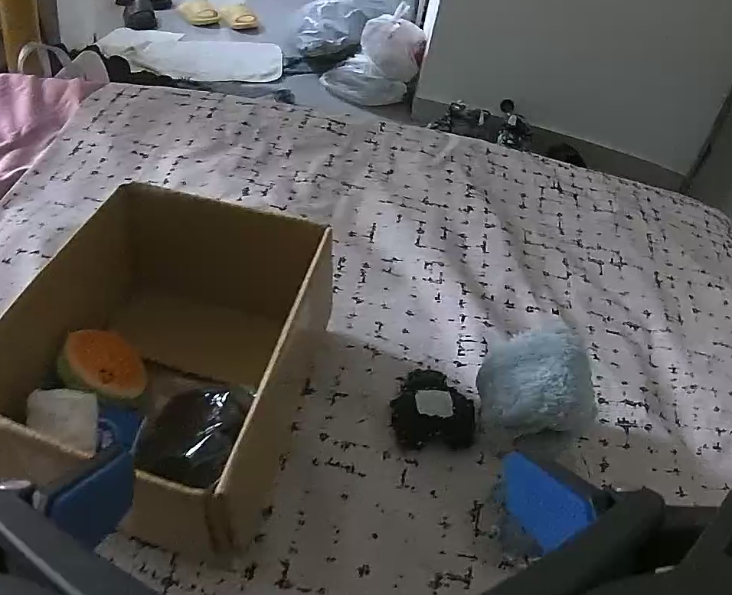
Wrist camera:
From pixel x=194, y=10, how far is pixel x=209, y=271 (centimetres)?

around 193.2 cm

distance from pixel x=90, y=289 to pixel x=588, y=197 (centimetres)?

around 51.8 cm

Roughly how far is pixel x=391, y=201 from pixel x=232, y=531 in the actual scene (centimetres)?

around 37.9 cm

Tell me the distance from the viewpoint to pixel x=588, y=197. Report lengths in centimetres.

around 60.6 cm

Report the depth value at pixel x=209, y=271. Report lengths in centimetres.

around 38.8 cm

